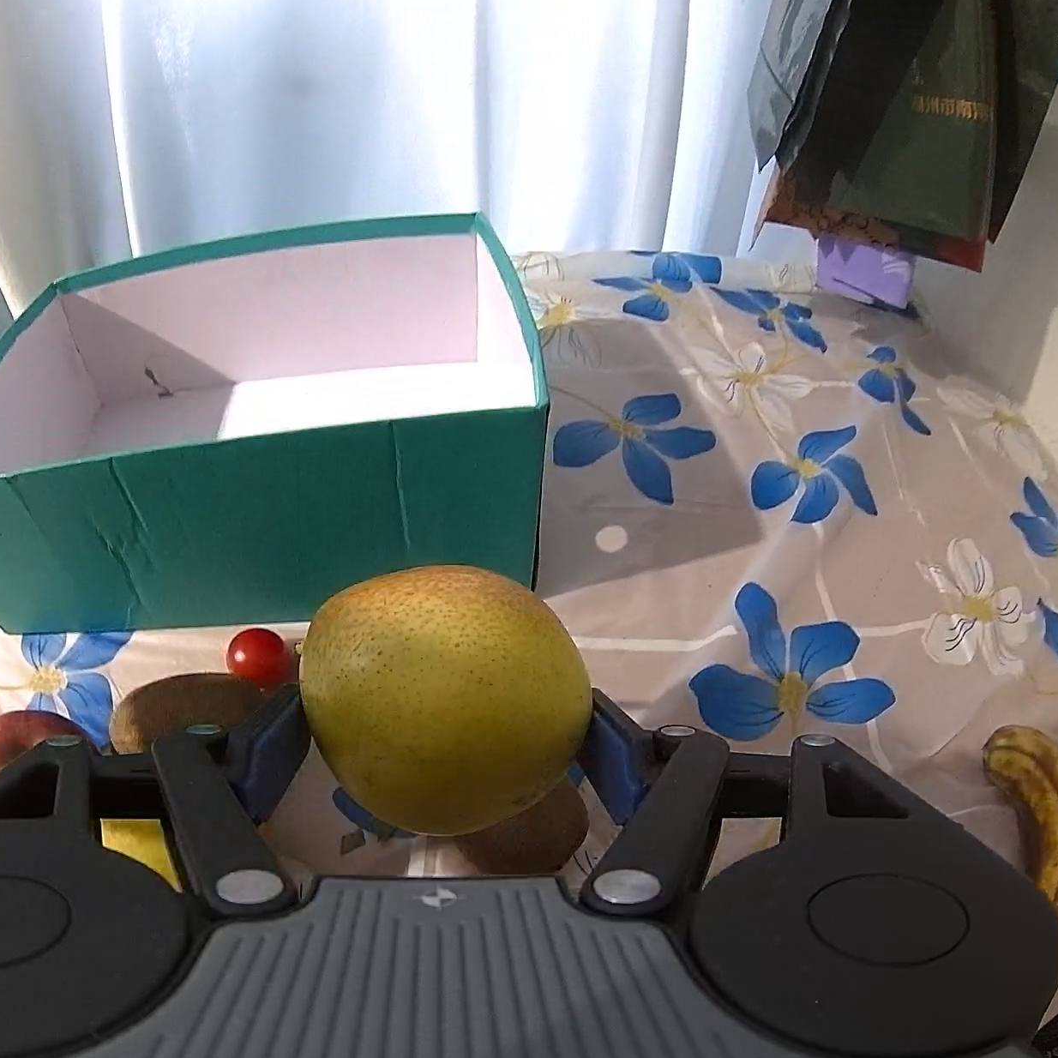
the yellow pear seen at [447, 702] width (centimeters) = 5.2
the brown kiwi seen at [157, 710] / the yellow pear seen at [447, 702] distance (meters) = 0.161
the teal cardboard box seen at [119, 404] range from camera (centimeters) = 41.5
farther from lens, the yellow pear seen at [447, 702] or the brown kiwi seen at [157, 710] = brown kiwi
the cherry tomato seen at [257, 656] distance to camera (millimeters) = 253
